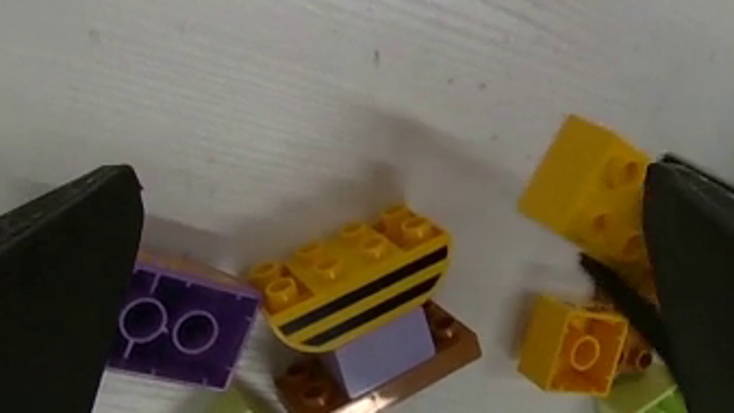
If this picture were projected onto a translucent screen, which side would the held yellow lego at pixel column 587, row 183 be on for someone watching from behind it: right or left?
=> left
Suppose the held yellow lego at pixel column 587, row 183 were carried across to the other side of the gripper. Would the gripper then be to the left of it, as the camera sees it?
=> no
